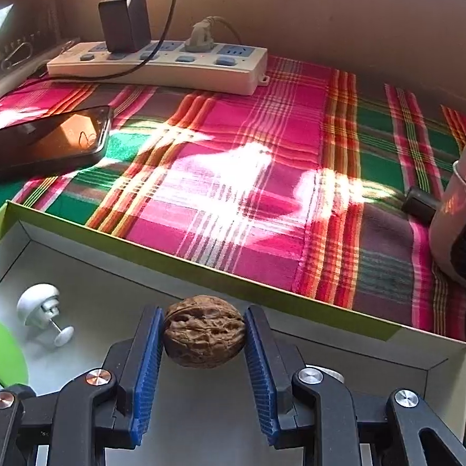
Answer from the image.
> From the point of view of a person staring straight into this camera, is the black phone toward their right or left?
right
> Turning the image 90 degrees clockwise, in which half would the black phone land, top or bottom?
top
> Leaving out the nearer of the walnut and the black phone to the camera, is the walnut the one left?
no
